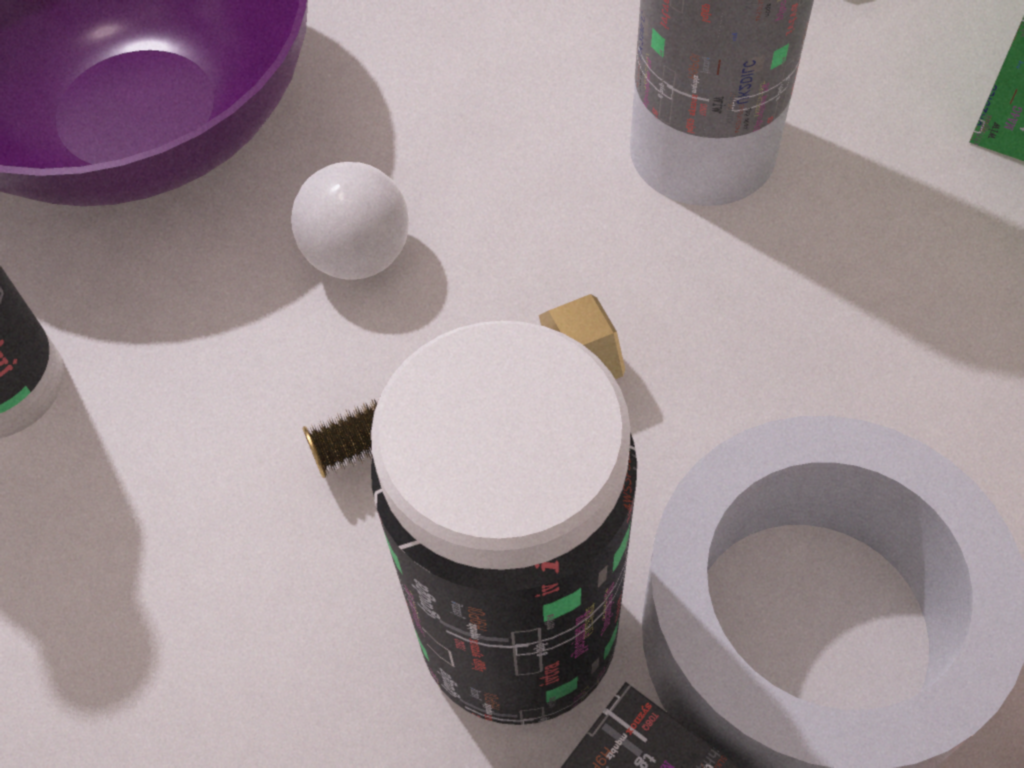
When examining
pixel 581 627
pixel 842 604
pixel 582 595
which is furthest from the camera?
pixel 842 604

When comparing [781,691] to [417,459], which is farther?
[781,691]

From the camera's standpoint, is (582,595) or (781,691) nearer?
(582,595)

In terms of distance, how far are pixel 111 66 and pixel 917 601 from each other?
1.287ft

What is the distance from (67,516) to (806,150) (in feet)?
1.041

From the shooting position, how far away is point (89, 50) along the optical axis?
0.532 metres

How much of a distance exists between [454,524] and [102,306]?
0.259m

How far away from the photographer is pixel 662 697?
1.252ft

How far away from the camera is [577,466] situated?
0.270m

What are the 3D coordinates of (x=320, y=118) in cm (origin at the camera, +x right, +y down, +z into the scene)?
(-8.1, -11.2, 51.5)

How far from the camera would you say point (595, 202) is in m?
0.488

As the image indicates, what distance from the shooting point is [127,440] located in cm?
44.1

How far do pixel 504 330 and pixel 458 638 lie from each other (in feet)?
0.275

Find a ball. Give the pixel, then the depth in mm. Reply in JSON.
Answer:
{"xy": [350, 220], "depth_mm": 438}

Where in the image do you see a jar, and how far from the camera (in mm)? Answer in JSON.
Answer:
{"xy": [508, 514], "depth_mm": 265}

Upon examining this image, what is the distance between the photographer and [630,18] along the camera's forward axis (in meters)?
0.538

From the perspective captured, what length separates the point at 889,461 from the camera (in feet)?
1.226

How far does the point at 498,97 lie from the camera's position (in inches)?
20.38

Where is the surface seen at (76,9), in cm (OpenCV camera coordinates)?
(-19.0, -16.3, 53.2)
